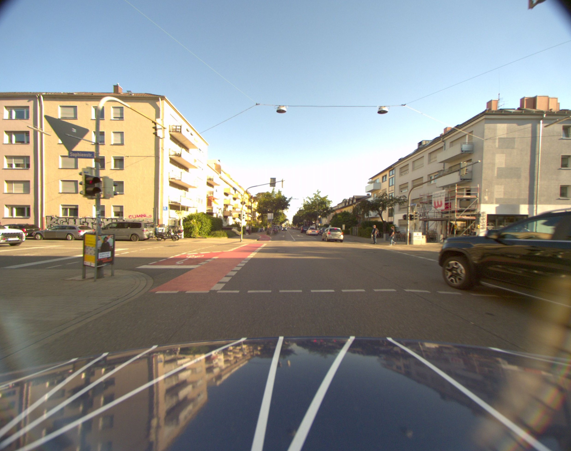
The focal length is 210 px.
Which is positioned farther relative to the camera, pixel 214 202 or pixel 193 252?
pixel 214 202

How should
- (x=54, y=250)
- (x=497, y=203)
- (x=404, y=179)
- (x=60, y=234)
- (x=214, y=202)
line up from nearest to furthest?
(x=54, y=250) → (x=60, y=234) → (x=497, y=203) → (x=404, y=179) → (x=214, y=202)

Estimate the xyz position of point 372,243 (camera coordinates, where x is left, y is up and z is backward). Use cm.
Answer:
(-877, -185, -2139)

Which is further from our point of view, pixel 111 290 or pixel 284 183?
pixel 284 183

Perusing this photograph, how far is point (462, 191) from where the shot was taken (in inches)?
903

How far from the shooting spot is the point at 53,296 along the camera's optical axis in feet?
15.5

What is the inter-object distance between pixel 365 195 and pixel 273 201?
2869 centimetres

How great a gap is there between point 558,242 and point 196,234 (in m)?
24.7

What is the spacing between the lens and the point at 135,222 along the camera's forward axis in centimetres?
1931

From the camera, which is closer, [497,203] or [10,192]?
[497,203]

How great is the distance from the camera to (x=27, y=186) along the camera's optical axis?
918 inches

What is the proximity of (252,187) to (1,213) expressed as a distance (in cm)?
2899

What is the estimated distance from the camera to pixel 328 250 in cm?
1308

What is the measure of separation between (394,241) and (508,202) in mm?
11617

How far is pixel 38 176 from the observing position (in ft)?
75.9

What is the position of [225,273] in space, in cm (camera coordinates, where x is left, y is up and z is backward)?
(205, -164, -703)

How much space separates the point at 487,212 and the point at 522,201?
3368 millimetres

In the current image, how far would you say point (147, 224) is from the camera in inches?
775

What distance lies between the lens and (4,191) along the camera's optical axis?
75.8 ft

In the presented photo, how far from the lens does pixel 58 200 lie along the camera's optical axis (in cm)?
2323

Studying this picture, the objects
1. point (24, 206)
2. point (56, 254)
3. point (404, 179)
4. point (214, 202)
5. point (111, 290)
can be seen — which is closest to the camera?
point (111, 290)

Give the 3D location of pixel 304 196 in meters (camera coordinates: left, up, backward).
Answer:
(-4.75, 7.51, -55.99)

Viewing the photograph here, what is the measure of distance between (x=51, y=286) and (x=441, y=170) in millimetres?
31655
